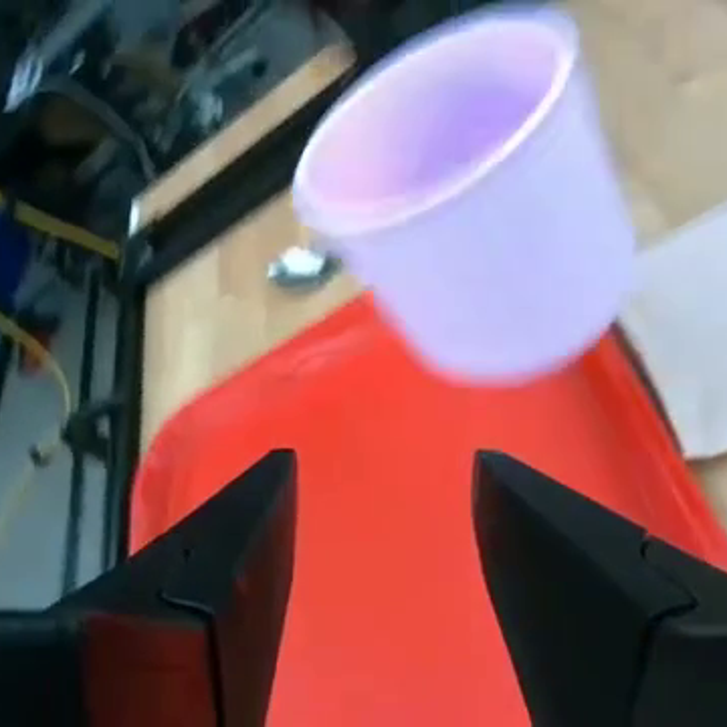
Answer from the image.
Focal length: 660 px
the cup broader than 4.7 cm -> yep
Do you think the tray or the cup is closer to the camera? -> cup
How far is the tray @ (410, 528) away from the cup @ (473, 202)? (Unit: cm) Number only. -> 23.7
